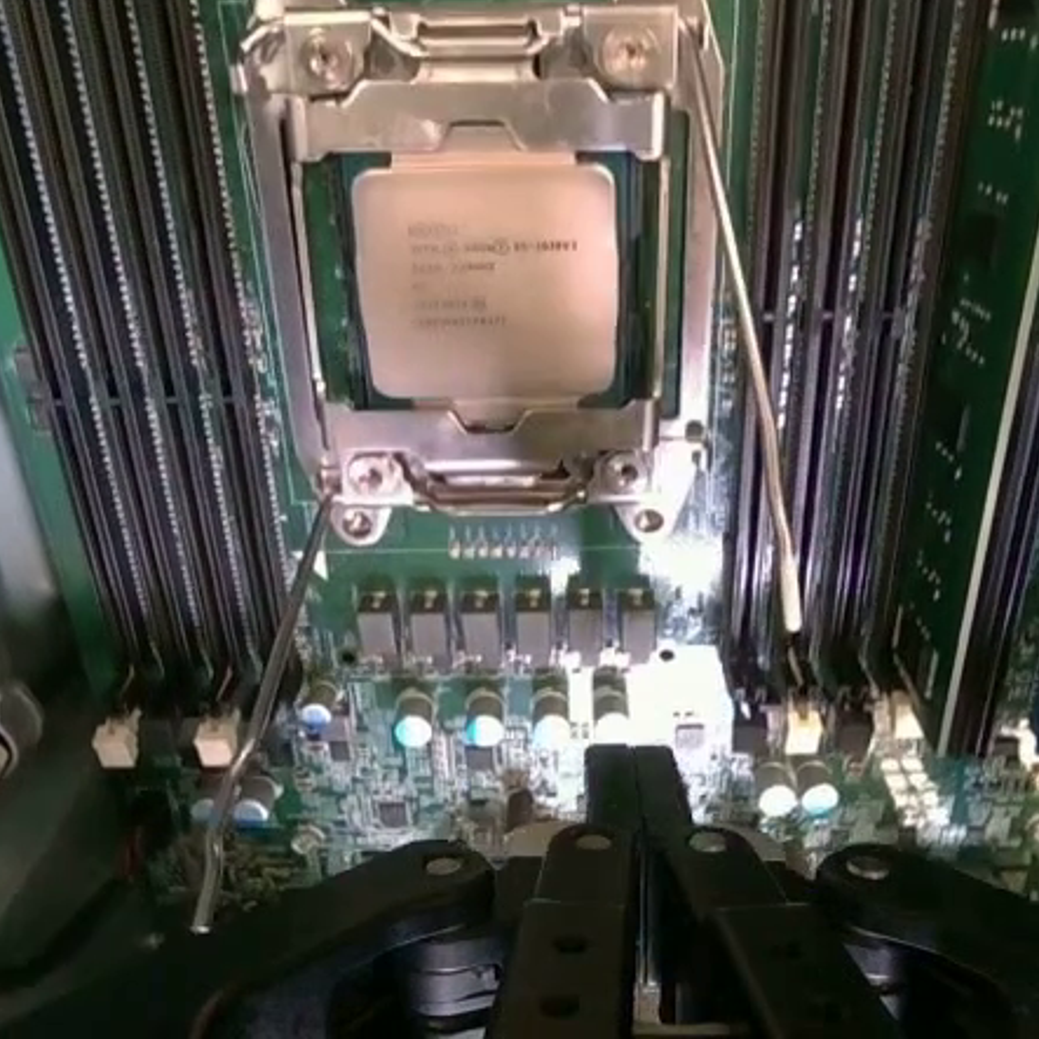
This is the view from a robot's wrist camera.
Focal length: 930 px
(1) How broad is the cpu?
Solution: About 44 mm
